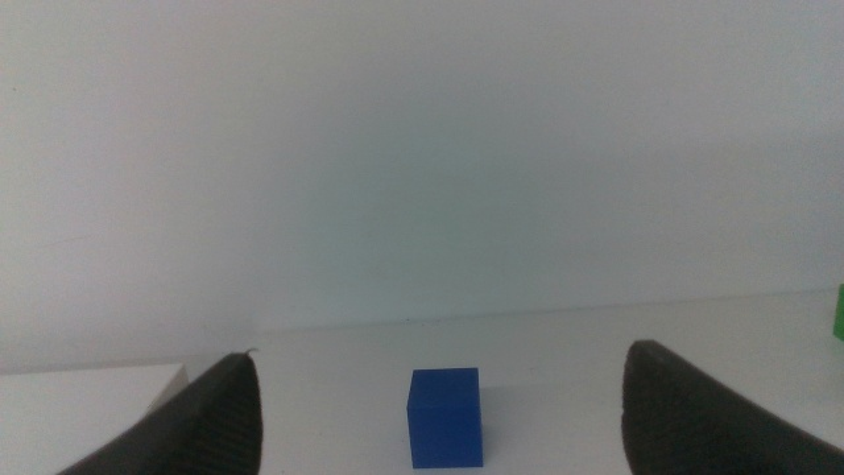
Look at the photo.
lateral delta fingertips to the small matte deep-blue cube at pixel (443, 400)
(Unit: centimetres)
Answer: right 1.2 centimetres
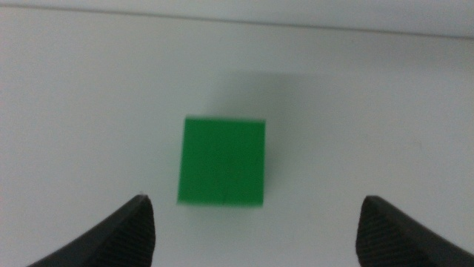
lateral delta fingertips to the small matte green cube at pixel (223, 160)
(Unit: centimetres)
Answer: left 1.5 centimetres
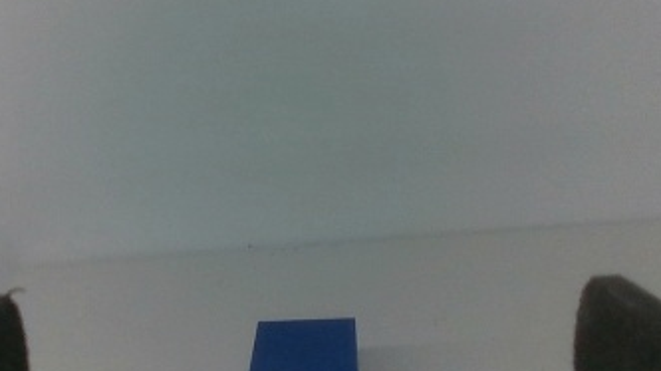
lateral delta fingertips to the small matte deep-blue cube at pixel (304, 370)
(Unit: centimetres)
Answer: right 1.2 centimetres
